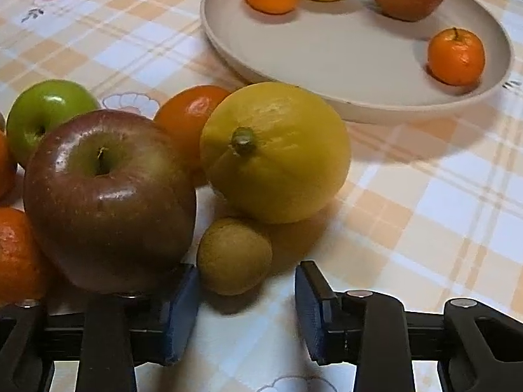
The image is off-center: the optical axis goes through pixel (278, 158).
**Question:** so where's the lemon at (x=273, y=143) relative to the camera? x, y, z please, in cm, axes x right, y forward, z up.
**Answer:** 0.9, 15.2, 0.6

